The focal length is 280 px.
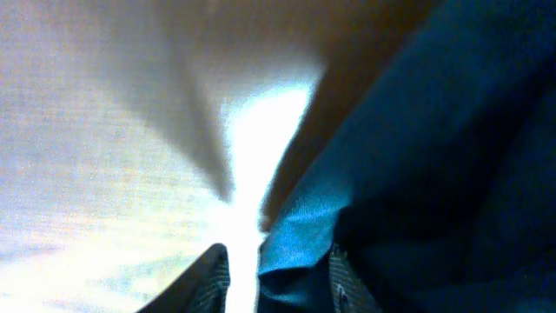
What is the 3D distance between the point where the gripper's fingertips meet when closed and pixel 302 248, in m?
0.015

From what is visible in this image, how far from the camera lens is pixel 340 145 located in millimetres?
81

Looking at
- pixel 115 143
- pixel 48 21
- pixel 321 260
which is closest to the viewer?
pixel 48 21

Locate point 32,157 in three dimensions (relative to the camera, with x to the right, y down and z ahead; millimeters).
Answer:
(-83, 0, 94)

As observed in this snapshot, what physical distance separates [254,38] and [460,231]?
0.091 meters

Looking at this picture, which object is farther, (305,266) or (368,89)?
(305,266)

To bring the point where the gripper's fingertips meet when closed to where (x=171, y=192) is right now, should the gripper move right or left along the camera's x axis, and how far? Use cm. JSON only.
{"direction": "left", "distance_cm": 3.9}

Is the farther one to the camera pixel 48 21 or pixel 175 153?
pixel 175 153

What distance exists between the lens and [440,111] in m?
0.073

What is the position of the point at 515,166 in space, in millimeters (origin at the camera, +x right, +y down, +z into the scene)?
(65, 3, 77)

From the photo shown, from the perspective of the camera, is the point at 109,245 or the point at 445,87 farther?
the point at 109,245

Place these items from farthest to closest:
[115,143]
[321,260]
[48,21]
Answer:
1. [321,260]
2. [115,143]
3. [48,21]

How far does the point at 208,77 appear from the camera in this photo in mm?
74

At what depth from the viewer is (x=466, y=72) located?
67 mm

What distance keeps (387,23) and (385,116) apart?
0.076 feet

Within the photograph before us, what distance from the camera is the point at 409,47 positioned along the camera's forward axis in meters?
0.066

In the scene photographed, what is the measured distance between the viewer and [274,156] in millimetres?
90

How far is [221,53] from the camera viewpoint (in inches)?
2.75

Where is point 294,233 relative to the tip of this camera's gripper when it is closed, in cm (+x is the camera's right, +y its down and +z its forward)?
(0.6, -0.6, 0.6)

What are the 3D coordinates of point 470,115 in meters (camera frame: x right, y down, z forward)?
(0.050, -0.011, 0.073)

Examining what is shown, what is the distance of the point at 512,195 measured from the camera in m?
0.079

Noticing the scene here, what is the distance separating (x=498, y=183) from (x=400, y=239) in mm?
35

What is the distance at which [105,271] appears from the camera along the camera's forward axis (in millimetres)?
141

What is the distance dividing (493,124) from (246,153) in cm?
7.0

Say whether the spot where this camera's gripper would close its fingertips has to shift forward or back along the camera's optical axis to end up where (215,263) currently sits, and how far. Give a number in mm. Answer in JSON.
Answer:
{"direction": "back", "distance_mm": 19}

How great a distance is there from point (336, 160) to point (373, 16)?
39 mm
